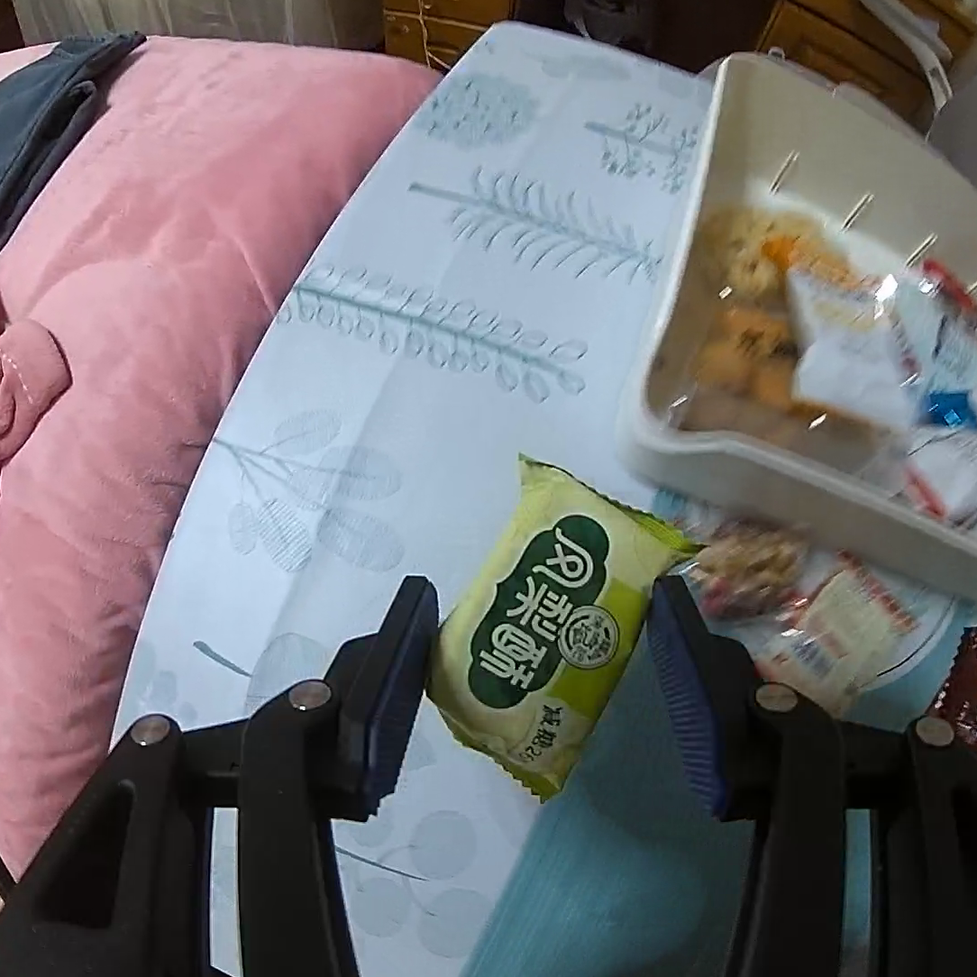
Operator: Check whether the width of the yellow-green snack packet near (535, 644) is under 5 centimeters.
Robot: yes
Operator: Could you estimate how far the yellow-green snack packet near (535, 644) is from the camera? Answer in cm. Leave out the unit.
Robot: 10.9
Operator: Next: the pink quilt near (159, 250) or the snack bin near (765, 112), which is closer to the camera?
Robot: snack bin
